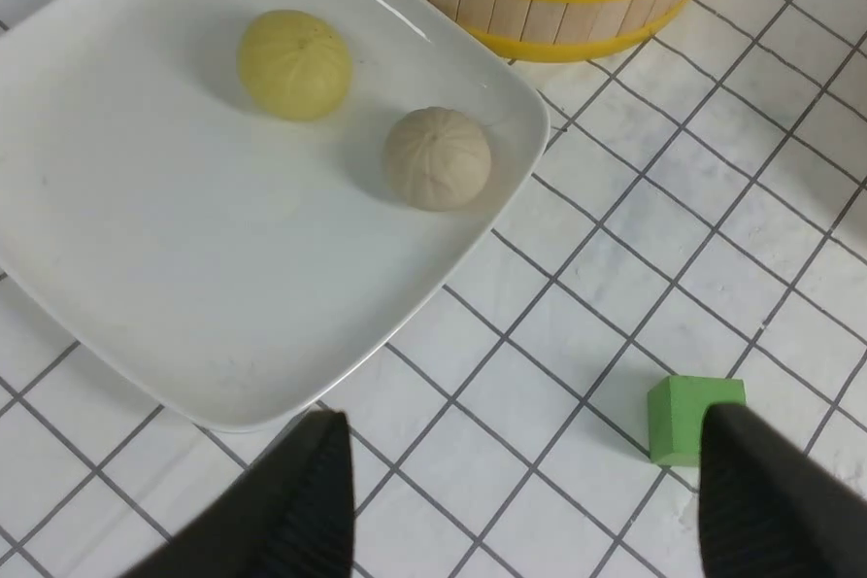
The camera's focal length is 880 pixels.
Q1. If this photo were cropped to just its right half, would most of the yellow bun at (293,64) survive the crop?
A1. no

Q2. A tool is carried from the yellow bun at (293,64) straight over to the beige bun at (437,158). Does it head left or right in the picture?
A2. right

